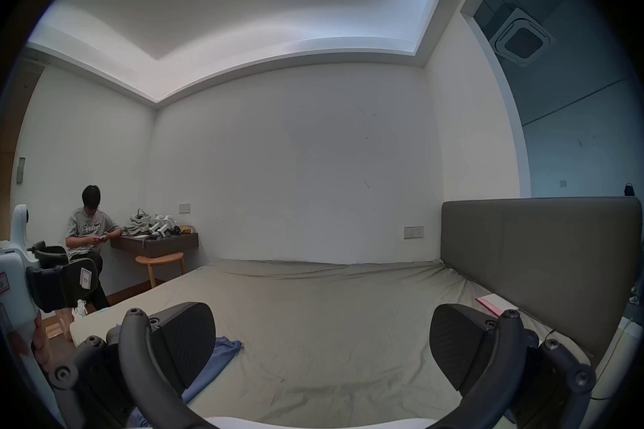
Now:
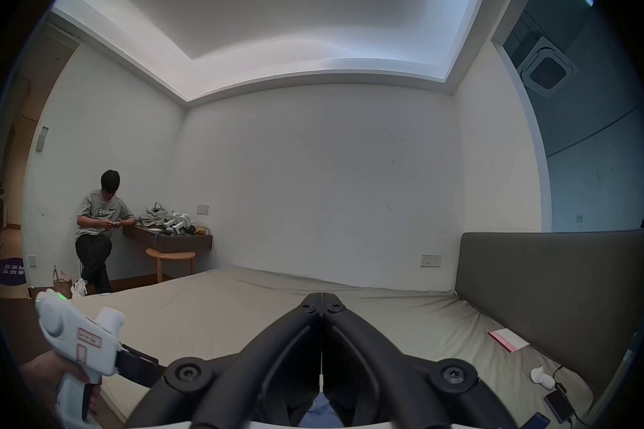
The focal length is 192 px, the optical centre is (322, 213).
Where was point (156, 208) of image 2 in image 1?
[139, 215]
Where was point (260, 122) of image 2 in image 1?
[231, 112]
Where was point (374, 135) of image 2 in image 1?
[346, 114]
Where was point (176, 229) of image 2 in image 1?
[161, 232]
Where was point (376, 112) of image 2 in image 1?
[346, 91]
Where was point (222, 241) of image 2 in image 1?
[208, 236]
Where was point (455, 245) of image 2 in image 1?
[437, 215]
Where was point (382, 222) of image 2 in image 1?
[361, 199]
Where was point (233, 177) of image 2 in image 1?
[210, 171]
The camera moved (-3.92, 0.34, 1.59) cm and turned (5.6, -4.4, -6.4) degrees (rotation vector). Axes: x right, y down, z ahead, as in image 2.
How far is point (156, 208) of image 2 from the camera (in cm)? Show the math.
Same point in image 1: (139, 215)
Lens distortion: too large to triangulate
Depth by eye ~ 161.0 cm
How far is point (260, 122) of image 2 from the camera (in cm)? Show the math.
Same point in image 1: (231, 112)
Lens distortion: too large to triangulate
Depth by eye ~ 173.2 cm
